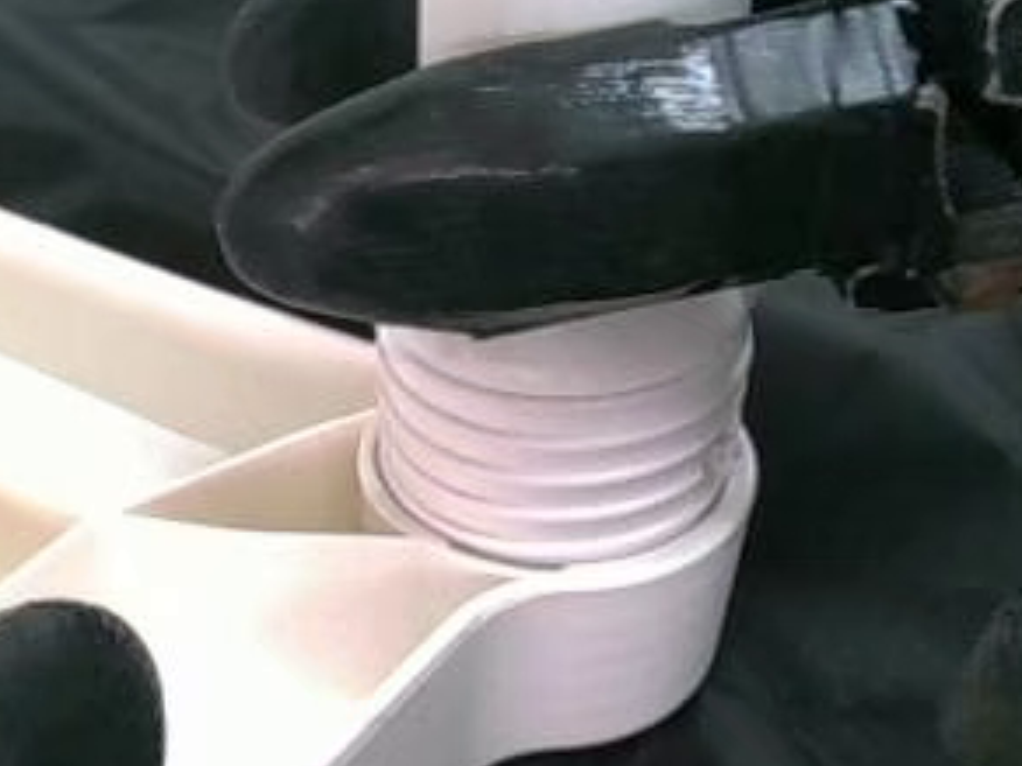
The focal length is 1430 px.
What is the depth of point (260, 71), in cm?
19.0
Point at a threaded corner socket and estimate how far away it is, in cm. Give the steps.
Position in the image: (554, 466)
Opposite edges: (360, 457), (740, 420)
Span in pixels = sqrt((740 - 360)^2 + (457 - 420)^2) = 382 px
Physical span: about 5.5 cm
Depth = focal length * physical span / span in pixels = 1430 * 5.5 / 382 = 20.6 cm
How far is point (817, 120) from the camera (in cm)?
13.0
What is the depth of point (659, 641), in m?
0.214
